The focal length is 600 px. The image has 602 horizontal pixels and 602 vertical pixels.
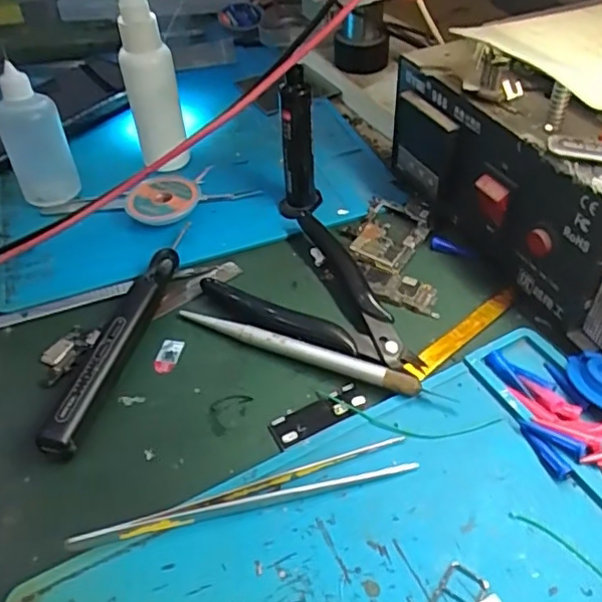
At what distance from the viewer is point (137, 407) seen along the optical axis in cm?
27.8

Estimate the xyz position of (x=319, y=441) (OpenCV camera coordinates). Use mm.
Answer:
(8, 60, 256)

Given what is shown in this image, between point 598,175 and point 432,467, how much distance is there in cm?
13.7

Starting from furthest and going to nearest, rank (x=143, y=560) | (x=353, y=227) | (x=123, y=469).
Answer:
(x=353, y=227)
(x=123, y=469)
(x=143, y=560)

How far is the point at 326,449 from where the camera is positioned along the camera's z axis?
0.253 m

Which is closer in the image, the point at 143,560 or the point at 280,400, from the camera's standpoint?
the point at 143,560

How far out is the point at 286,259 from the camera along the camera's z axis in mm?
345

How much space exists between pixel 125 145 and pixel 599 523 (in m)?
0.365

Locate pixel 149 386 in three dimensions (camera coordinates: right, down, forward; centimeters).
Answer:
(-7.1, 4.0, 28.6)

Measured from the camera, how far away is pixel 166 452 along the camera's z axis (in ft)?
0.852

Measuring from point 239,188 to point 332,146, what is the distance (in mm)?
76

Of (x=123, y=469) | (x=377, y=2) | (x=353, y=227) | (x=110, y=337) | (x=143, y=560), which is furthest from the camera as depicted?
(x=377, y=2)

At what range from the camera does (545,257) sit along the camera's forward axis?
27.1 centimetres

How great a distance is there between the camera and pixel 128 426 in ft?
0.883

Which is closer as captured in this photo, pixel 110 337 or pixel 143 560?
pixel 143 560

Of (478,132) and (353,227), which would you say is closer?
(478,132)

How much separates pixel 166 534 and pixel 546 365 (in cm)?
18.2

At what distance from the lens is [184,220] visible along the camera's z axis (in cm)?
35.4

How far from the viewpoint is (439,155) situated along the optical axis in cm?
31.9

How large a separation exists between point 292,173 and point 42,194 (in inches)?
6.36

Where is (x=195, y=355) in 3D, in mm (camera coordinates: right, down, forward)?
(-52, 27, 299)

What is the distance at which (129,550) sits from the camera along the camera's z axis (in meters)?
0.227

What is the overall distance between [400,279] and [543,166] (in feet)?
0.317
